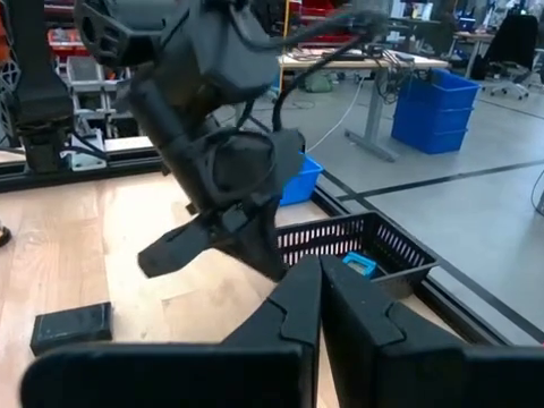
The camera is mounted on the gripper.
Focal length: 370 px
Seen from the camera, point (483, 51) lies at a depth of 504 centimetres.
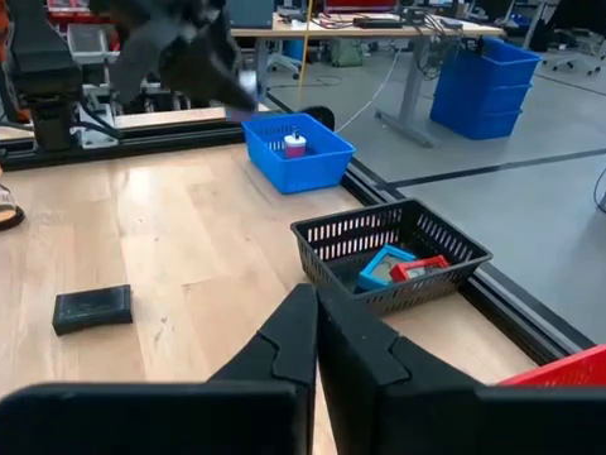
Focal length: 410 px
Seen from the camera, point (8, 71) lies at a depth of 48 centimetres.
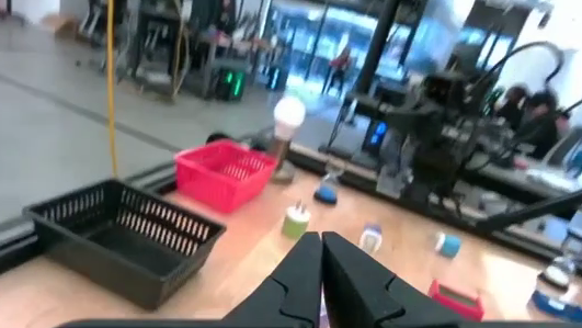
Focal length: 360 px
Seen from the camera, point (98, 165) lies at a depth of 220 centimetres.
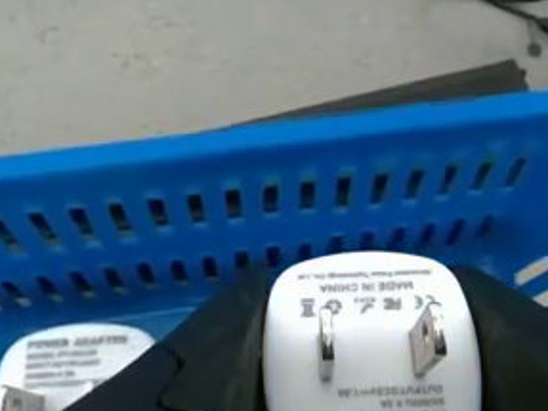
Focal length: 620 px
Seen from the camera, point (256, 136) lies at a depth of 10 centimetres.
